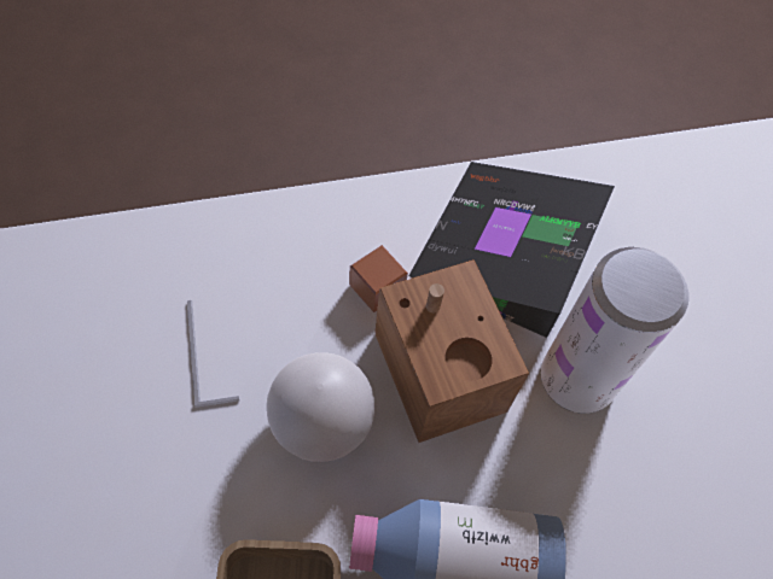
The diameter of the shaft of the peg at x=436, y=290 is 9 mm.
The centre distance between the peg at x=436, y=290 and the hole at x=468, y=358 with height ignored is 40 mm.
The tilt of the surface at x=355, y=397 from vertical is 49°.
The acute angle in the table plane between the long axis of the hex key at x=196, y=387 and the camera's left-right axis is 80°.
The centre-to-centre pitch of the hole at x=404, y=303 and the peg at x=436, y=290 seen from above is 18 mm.
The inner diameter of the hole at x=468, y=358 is 28 mm.
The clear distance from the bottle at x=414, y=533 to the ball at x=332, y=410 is 36 mm.
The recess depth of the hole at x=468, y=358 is 9 mm.
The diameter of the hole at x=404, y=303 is 7 mm.
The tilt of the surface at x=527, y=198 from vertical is 70°.
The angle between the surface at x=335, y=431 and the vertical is 41°.
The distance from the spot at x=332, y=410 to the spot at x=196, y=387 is 114 mm.
